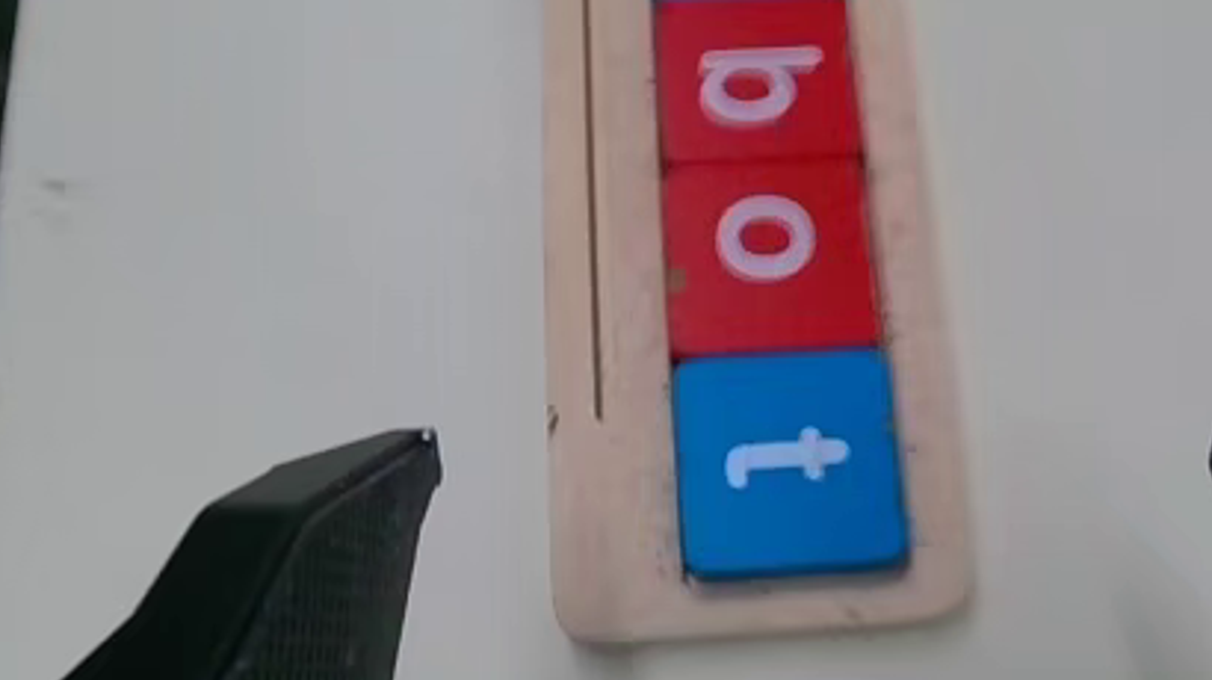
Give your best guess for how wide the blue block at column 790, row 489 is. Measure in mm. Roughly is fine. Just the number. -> 32
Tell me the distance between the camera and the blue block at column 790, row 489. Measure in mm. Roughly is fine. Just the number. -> 170
